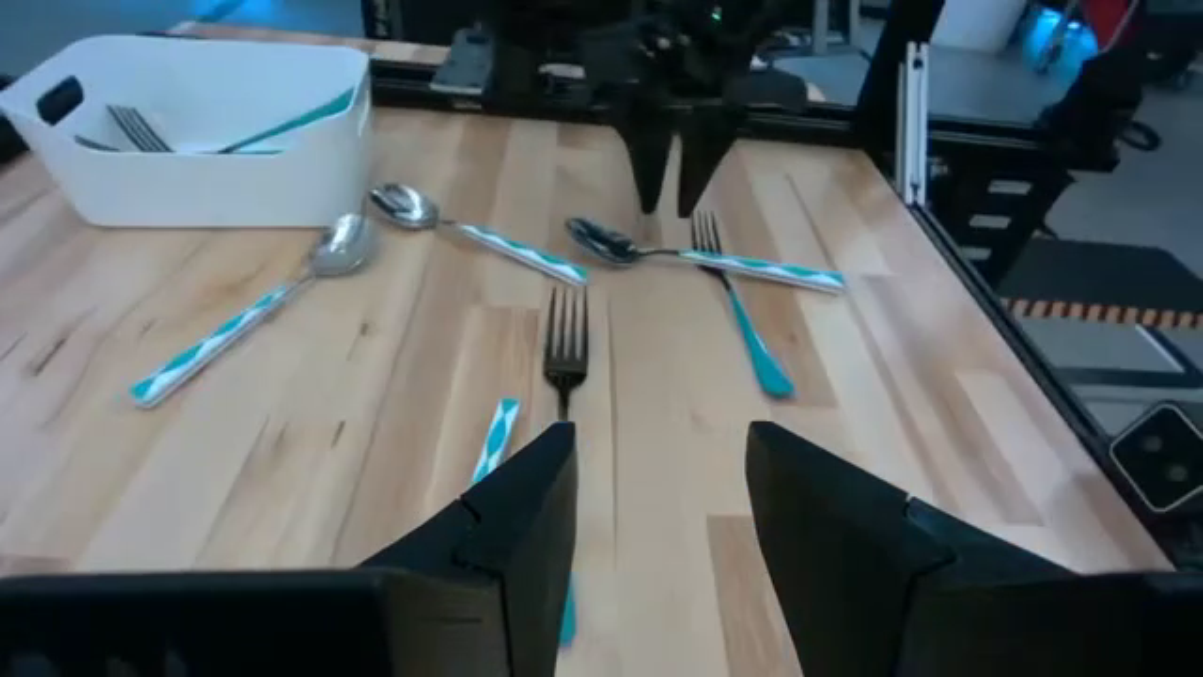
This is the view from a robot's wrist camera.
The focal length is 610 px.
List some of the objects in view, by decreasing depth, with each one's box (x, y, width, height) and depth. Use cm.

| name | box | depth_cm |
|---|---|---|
| white plastic basket | [0, 36, 370, 192] | 45.9 |
| spoon with patterned handle | [370, 184, 218, 102] | 43.9 |
| teal patterned utensil handle | [679, 250, 167, 43] | 43.6 |
| teal patterned utensil handle | [459, 224, 129, 62] | 41.3 |
| spoon with patterned handle | [130, 214, 246, 194] | 39.3 |
| teal patterned utensil handle | [729, 290, 66, 109] | 35.9 |
| teal patterned utensil handle | [472, 399, 49, 84] | 31.1 |
| teal patterned utensil handle | [130, 284, 167, 124] | 30.6 |

